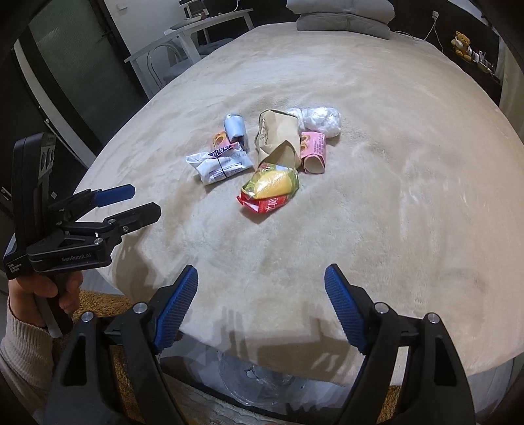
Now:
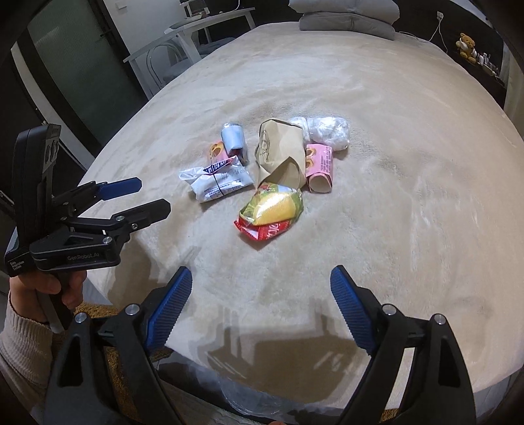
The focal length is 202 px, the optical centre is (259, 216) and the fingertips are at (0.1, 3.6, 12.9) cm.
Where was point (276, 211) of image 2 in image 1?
[274, 187]
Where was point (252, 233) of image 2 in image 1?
[253, 207]
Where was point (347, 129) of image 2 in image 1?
[338, 118]
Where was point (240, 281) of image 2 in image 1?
[242, 253]
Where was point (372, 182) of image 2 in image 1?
[362, 164]
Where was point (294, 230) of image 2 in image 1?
[291, 204]
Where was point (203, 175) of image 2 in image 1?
[208, 159]
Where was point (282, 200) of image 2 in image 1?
[279, 177]
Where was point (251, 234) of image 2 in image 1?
[252, 208]
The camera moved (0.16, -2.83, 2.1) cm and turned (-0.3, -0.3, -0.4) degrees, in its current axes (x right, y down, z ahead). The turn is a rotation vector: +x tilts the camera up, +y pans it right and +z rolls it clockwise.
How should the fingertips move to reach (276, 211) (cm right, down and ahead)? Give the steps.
In image 1: (274, 187)
Lens distortion: small
Corrected for the turn = (274, 187) rotated by (0.3, 0.3, 0.4) degrees = (275, 186)
Parallax in y = 186 - 211 = -25 px
Pixels from centre = 186 - 216 = -30 px
Depth = (focal length * move down - pixels from centre * move ahead) / parallax = (202 * (-2.83) - (-30) * 2.1) / (-25) = (-571.66 - (-63)) / (-25) = -508.66 / (-25) = 20.3 cm
Right of the camera = (x - centre x) * depth / focal length = (276 - 259) * 20.3 / 202 = 1.7 cm
Down from the camera = (y - centre y) * depth / focal length = (211 - 216) * 20.3 / 202 = -0.5 cm
From the fingertips = (right, down, depth) - fingertips = (1.7, -0.5, 20.3) - (0.1, 3.6, 12.9) = (1.6, -4.1, 7.4) cm
Between the fingers? no
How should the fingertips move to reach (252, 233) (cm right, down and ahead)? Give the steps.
In image 1: (253, 207)
Lens distortion: small
Corrected for the turn = (253, 207) rotated by (0.3, 0.3, 0.4) degrees = (254, 206)
Parallax in y = 206 - 233 = -27 px
Pixels from centre = 206 - 216 = -10 px
Depth = (focal length * move down - pixels from centre * move ahead) / parallax = (202 * (-2.83) - (-10) * 2.1) / (-27) = (-571.66 - (-21)) / (-27) = -550.66 / (-27) = 20.4 cm
Right of the camera = (x - centre x) * depth / focal length = (252 - 259) * 20.4 / 202 = -0.7 cm
Down from the camera = (y - centre y) * depth / focal length = (233 - 216) * 20.4 / 202 = 1.7 cm
From the fingertips = (right, down, depth) - fingertips = (-0.7, 1.7, 20.4) - (0.1, 3.6, 12.9) = (-0.8, -1.9, 7.5) cm
Between the fingers? no
